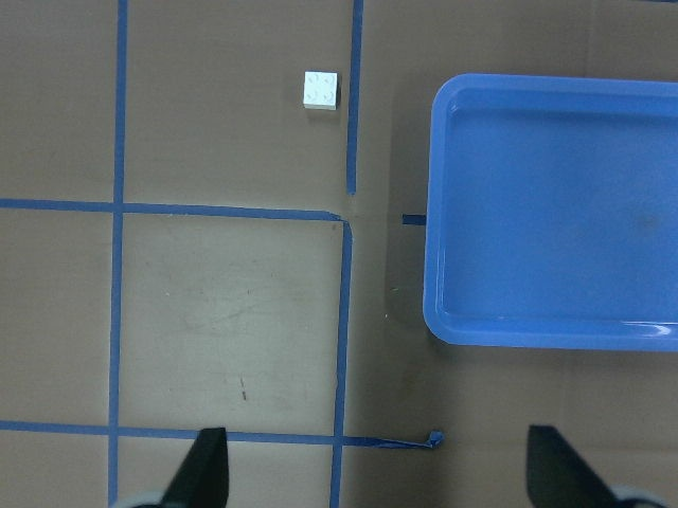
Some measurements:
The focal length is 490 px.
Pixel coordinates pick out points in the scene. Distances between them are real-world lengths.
measured distance the spot at (107,450) to the spot at (356,123): 44 centimeters.
the spot at (166,455) distance from lens: 53 centimeters.
depth of the spot at (444,265): 51 centimeters.
distance camera to the spot at (356,123): 51 centimeters.
measured depth of the spot at (110,399): 53 centimeters.
depth of the spot at (313,122): 51 centimeters.
